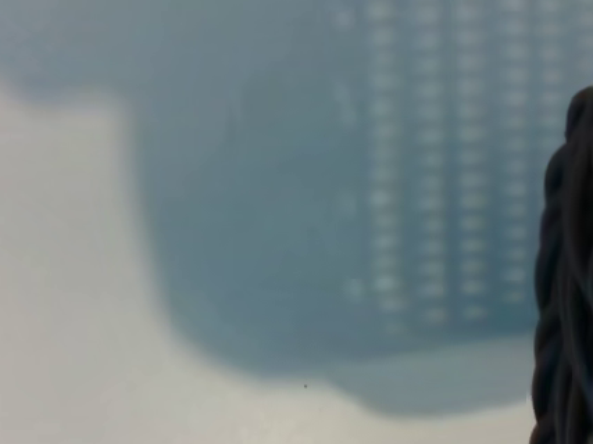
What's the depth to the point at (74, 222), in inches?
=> 10.4 in
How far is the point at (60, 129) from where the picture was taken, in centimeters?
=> 26.0 cm
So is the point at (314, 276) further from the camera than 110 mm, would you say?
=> yes
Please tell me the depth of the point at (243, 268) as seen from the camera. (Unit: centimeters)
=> 27.8 cm
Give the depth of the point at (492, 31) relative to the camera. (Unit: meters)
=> 0.277 m
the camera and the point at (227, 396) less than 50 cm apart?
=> yes
